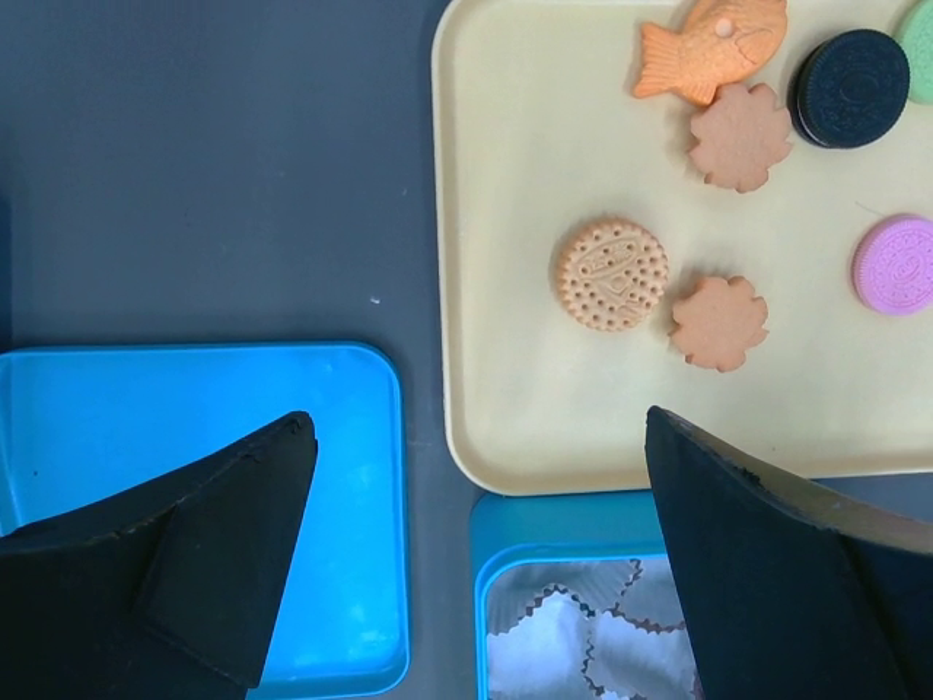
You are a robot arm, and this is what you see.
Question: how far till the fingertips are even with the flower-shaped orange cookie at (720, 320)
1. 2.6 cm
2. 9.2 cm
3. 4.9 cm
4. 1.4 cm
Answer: 2.

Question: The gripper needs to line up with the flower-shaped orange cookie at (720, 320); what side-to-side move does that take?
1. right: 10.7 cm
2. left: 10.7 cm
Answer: 1.

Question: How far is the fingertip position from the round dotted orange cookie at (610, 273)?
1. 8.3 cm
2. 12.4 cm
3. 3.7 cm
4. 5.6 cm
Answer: 2.

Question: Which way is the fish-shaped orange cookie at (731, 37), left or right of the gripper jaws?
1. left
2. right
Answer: 2.

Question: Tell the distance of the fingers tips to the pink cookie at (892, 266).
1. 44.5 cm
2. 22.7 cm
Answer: 2.

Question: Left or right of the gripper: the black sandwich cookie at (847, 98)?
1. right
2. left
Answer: 1.

